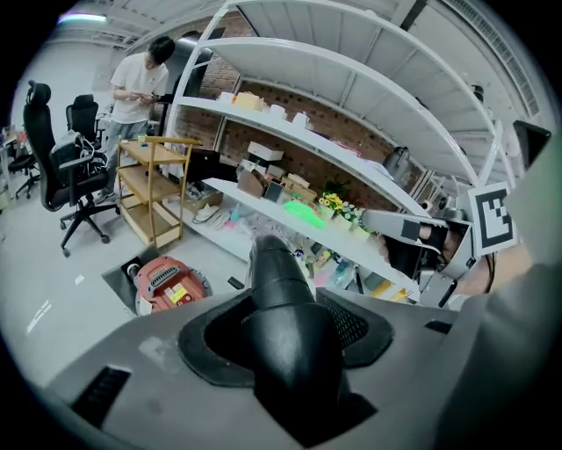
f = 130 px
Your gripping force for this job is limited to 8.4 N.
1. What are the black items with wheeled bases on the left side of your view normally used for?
Sitting on
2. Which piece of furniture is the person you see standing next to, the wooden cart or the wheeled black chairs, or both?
The person is standing next to both the wooden cart and a black chair.
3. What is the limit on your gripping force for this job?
8.4 N
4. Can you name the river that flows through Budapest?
The Danube
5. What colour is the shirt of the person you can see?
White
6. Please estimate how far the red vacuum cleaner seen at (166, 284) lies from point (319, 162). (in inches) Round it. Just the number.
52
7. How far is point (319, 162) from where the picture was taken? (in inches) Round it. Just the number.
44
